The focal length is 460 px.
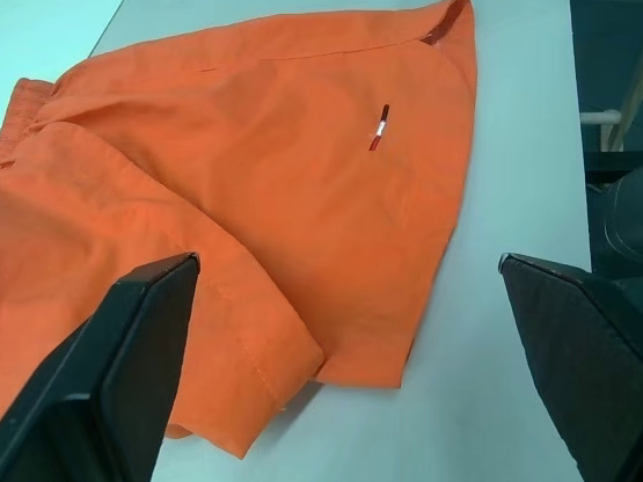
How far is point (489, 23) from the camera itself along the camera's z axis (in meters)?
0.283

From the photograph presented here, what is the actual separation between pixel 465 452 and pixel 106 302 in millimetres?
144

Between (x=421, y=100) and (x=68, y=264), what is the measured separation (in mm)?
214

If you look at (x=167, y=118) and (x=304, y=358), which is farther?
(x=167, y=118)

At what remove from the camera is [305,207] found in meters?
0.232

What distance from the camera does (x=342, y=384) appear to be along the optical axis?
0.605 feet

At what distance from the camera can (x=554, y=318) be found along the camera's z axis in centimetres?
8.5

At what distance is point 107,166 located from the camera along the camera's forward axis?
0.942 ft

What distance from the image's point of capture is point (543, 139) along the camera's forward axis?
0.753 feet

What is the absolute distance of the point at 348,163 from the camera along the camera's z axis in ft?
0.784

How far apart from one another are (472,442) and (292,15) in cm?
29.4

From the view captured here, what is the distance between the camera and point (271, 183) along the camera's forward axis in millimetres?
246

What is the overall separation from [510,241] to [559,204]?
29 millimetres

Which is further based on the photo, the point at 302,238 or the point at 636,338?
the point at 302,238

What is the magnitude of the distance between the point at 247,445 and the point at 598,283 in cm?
14.6

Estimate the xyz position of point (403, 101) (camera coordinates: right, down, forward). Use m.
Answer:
(0.044, -0.076, 0.250)

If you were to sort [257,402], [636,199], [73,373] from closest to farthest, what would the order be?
1. [73,373]
2. [257,402]
3. [636,199]

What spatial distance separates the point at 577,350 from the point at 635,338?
0.012 meters

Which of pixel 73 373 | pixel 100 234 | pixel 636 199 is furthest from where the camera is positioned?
pixel 636 199

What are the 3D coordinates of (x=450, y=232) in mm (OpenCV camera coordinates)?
(58, -4, 210)

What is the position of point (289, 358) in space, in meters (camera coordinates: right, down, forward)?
(-0.014, 0.050, 0.193)

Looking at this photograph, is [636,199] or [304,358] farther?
[636,199]

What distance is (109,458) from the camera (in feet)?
0.206
